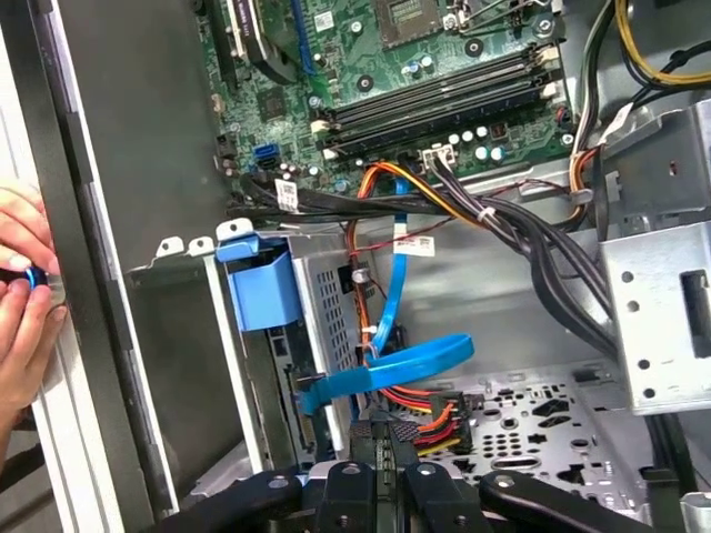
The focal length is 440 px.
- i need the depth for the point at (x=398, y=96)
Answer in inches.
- 11.7 in from the camera.
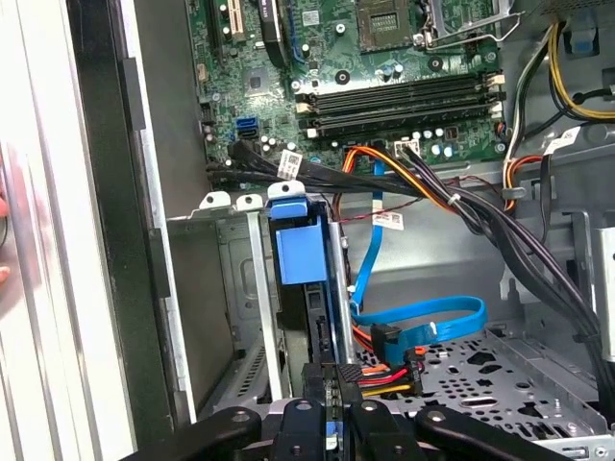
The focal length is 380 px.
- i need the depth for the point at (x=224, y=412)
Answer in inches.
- 4.3 in from the camera.
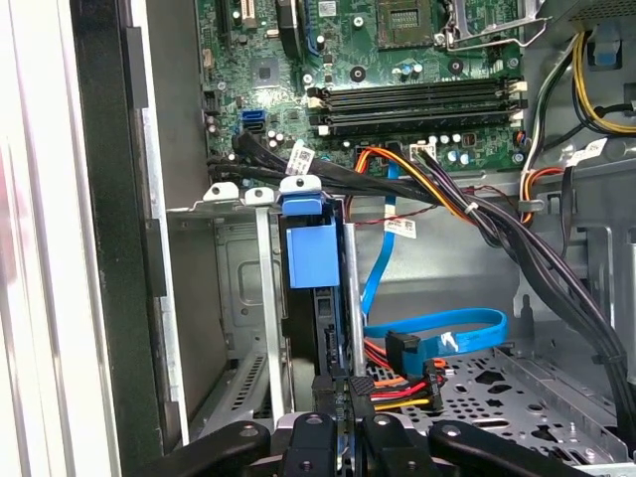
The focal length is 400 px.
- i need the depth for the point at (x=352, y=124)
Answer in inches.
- 11.4 in from the camera.
